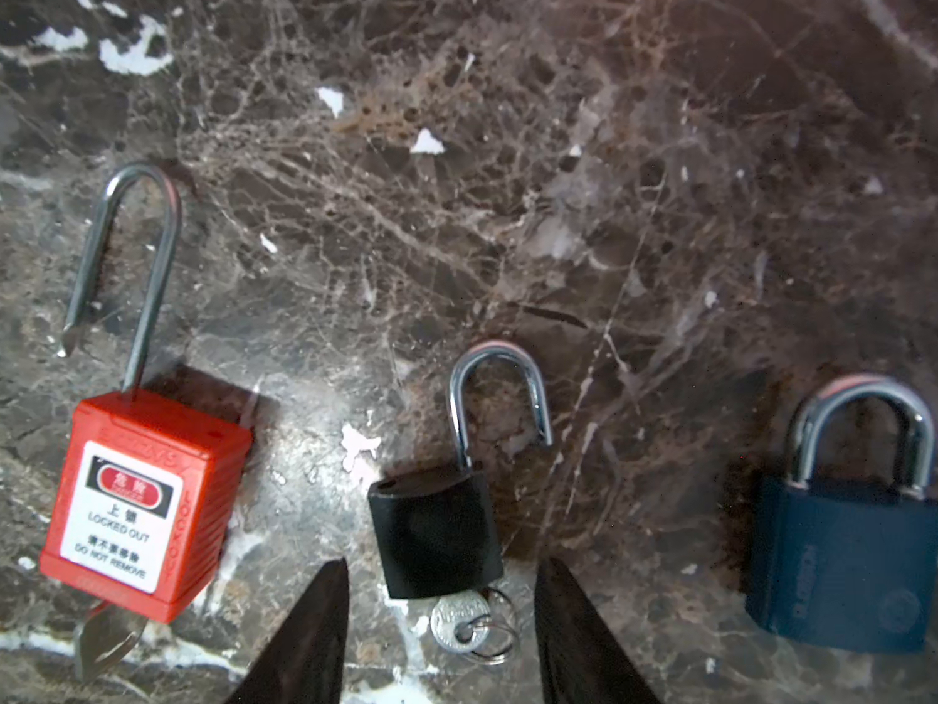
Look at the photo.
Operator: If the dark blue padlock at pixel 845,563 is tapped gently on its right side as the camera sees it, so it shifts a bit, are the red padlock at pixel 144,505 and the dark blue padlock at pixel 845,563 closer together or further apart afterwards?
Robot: closer together
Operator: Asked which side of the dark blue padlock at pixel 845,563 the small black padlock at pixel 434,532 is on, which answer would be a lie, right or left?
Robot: right
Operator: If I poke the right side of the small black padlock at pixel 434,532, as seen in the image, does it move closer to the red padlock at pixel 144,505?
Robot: yes
